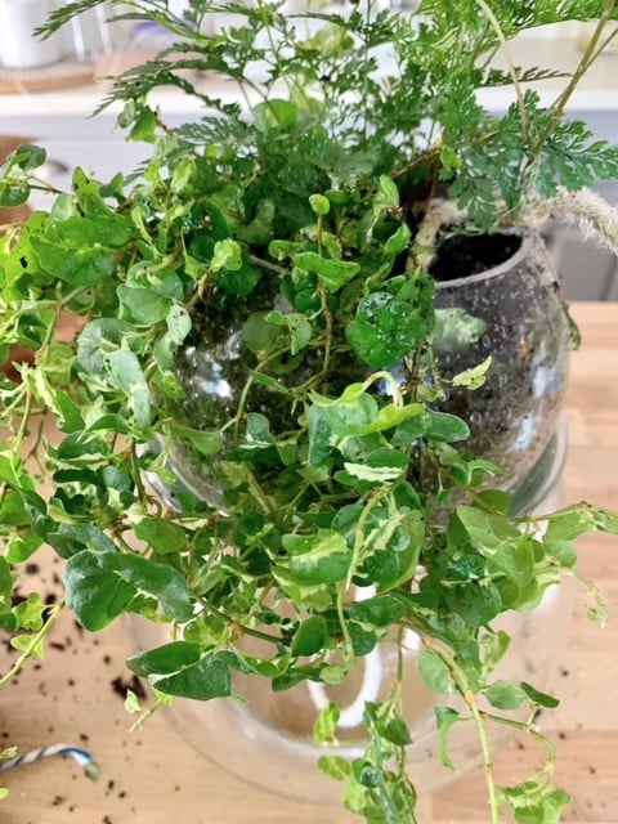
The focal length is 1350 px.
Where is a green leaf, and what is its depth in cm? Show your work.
Position in the image: (121, 586)
Opposite edges: (65, 583), (188, 591)
Size in pixels = sqrt((188 - 65)**2 + (591 - 583)**2) = 123 px
Real size ~ 4.0 cm
Distance from the camera = focal length * real size / size in pixels = 1350 * 4.0 / 123 = 43.9 cm
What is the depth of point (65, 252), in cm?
47.2
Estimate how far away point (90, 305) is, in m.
0.539
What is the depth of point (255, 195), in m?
0.523
